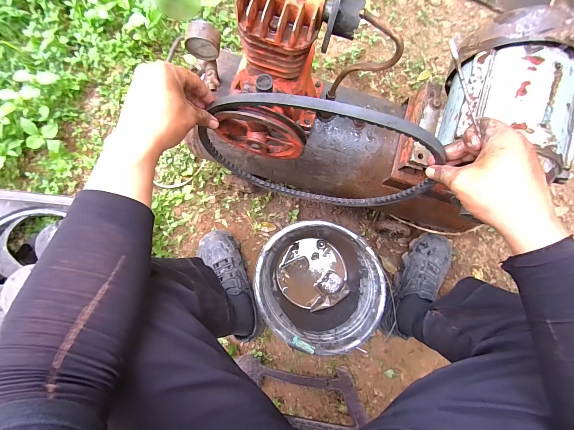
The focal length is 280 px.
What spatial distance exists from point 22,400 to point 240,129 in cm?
37.9

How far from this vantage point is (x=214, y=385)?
34.8 cm

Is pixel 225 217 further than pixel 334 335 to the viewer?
Yes

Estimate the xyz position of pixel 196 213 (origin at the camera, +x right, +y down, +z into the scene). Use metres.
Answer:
(-0.255, -0.003, 0.795)

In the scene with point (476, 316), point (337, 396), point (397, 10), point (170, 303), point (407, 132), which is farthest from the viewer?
point (397, 10)

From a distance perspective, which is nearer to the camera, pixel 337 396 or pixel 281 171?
pixel 281 171

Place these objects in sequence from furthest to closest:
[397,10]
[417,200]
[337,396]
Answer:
1. [397,10]
2. [337,396]
3. [417,200]

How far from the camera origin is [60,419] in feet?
0.630

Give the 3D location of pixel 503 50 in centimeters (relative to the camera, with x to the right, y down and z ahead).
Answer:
(27.7, -21.0, 36.1)

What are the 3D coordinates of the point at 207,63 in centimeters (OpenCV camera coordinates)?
(-13.1, -25.0, 46.5)

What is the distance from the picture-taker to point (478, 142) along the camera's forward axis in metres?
0.305

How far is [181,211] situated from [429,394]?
0.689 metres

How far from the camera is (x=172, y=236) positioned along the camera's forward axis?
0.774 m

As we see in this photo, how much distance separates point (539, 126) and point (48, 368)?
544 mm

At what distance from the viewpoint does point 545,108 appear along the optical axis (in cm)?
33.7

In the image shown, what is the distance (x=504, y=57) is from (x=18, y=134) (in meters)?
1.017

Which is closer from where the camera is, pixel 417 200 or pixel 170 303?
pixel 170 303

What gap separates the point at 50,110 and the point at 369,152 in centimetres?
80.3

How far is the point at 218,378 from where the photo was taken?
14.07 inches

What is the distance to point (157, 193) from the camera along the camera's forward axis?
775mm

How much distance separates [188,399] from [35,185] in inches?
28.75

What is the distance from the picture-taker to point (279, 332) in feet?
1.874

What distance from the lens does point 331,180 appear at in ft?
1.938
